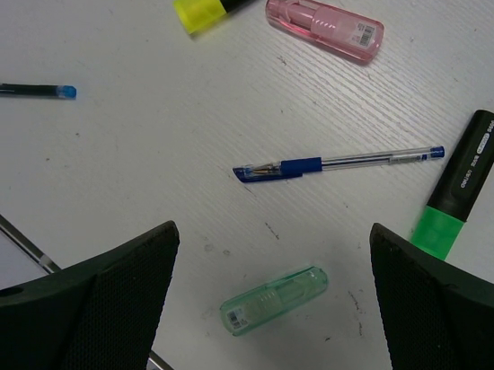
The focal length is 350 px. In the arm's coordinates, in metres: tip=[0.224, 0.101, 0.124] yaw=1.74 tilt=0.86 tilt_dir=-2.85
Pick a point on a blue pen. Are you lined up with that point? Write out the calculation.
Blue pen: at (294, 168)
Spot straight below the gripper: (301, 208)
Error right in the picture ≈ -0.005 m
Error up in the picture ≈ 0.030 m
Picture right, in the arm's axes = (cos(yaw), sin(yaw)) = (cos(1.74), sin(1.74)) = (-0.168, 0.986)
Picture up, in the arm's axes = (-sin(yaw), cos(yaw)) = (-0.986, -0.168)
Move = error right × picture right + error up × picture up = -0.005 × (-0.168, 0.986) + 0.030 × (-0.986, -0.168) = (-0.029, -0.010) m
Goal = tip + move = (0.224, 0.101) + (-0.029, -0.010) = (0.195, 0.091) m
Length of the move = √((-0.029)² + (-0.010)²) = 0.031 m
Lined up (within 0.02 m)? 0.031 ≥ 0.02, so no
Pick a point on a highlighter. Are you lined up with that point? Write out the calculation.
Highlighter: at (450, 204)
Spot straight below the gripper: (301, 208)
Error right in the picture ≈ 0.100 m
Error up in the picture ≈ 0.006 m
Picture right, in the arm's axes = (cos(yaw), sin(yaw)) = (cos(1.74), sin(1.74)) = (-0.168, 0.986)
Picture up, in the arm's axes = (-sin(yaw), cos(yaw)) = (-0.986, -0.168)
Move = error right × picture right + error up × picture up = 0.100 × (-0.168, 0.986) + 0.006 × (-0.986, -0.168) = (-0.023, 0.098) m
Goal = tip + move = (0.224, 0.101) + (-0.023, 0.098) = (0.201, 0.199) m
Length of the move = √((-0.023)² + 0.098²) = 0.101 m
Lined up (within 0.02 m)? 0.101 ≥ 0.02, so no
